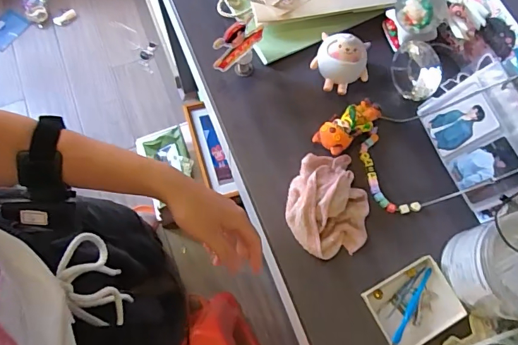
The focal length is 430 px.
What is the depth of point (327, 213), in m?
0.49
